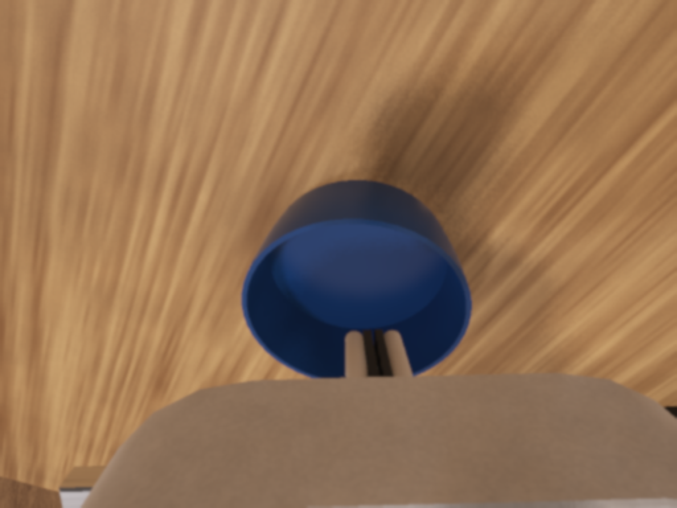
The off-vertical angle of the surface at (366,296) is 90 deg.
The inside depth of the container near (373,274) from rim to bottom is 3 cm.
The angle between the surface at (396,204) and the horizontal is 81 deg.
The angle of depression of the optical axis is 52 deg.
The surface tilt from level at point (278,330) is 83 deg.
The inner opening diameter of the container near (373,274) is 8 cm.
